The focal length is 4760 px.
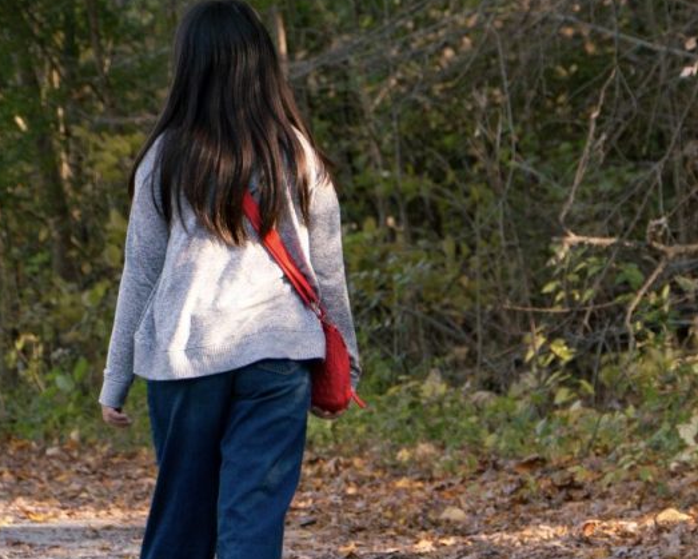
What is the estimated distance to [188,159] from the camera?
1317 centimetres

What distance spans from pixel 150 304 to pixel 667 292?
1324cm

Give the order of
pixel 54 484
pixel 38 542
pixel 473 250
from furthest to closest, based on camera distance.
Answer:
1. pixel 473 250
2. pixel 54 484
3. pixel 38 542

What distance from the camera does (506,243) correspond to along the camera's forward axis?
1322 inches

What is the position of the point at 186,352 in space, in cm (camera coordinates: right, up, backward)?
(-44, -20, -1302)

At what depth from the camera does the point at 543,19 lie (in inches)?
1182

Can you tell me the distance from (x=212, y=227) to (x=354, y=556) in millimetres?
8009

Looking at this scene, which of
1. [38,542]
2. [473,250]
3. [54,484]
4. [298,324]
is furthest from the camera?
[473,250]

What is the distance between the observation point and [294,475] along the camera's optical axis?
13.3 meters

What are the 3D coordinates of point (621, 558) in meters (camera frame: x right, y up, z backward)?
(1.13, -1.16, -19.80)

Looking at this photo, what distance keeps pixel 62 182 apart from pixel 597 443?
1389cm

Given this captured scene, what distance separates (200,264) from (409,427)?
16714 mm

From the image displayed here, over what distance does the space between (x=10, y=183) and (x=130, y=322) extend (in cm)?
2560

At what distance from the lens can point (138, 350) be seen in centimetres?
1325

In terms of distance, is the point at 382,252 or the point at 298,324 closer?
the point at 298,324

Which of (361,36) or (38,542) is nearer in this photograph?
(38,542)

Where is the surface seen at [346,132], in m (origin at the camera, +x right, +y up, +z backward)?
(-0.02, 1.15, -37.29)

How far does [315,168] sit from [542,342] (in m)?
14.8

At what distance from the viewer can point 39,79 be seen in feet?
130

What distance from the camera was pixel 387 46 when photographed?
32.1 meters

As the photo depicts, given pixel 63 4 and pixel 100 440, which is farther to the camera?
pixel 63 4

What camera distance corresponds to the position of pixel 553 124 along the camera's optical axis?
1324 inches

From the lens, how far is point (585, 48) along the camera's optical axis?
31311 mm
